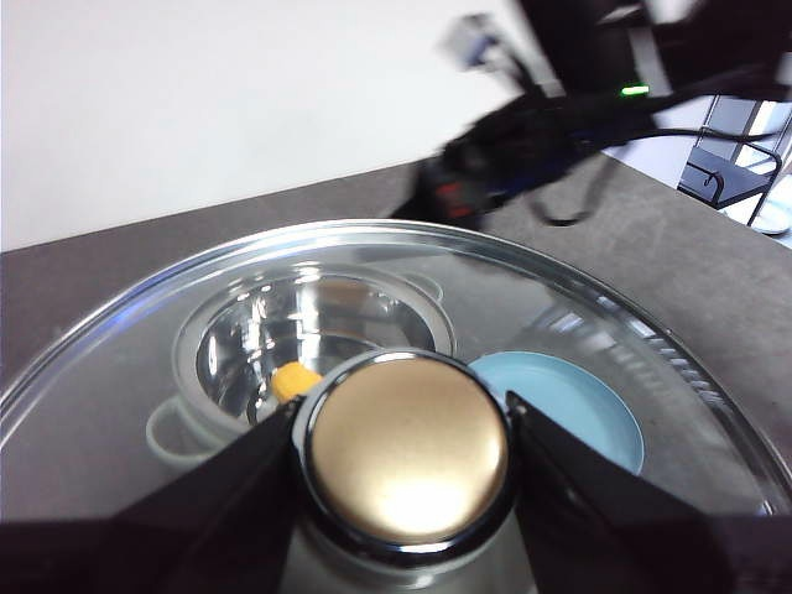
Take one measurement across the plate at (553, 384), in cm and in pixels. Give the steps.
Actual size ≈ 18.5 cm
Edges: (485, 355), (642, 439)
Apparent size = √((642 - 485)² + (439 - 355)²) = 178 px
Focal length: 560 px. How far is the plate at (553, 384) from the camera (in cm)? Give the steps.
Distance from the camera = focal length · actual size / apparent size = 560 · 18.5 / 178 = 58.2 cm
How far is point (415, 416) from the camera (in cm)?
10.4
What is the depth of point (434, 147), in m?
1.119
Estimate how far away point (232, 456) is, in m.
0.099
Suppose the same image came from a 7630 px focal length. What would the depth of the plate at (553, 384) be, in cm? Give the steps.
Distance from the camera = focal length · actual size / apparent size = 7630 · 18.5 / 178 = 793.0 cm
